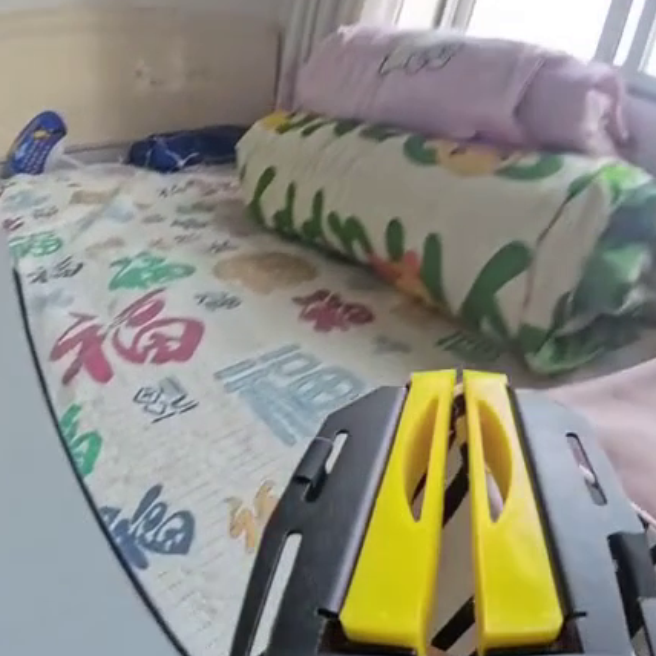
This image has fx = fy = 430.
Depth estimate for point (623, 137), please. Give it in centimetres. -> Looks like 73cm.
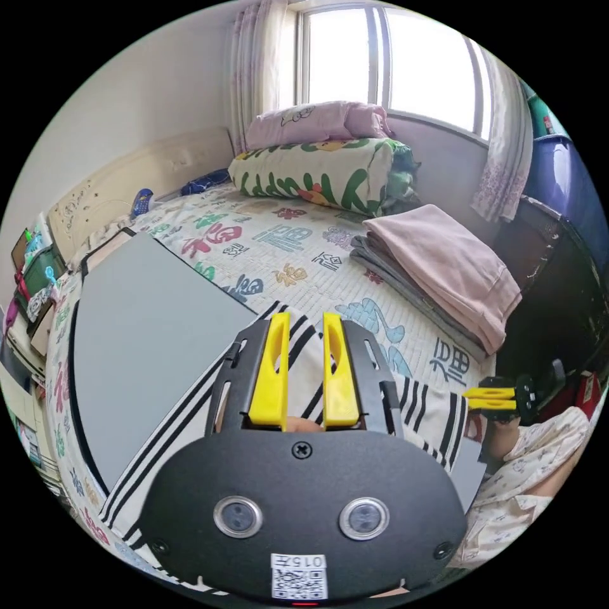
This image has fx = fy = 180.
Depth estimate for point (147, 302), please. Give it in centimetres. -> Looks like 33cm.
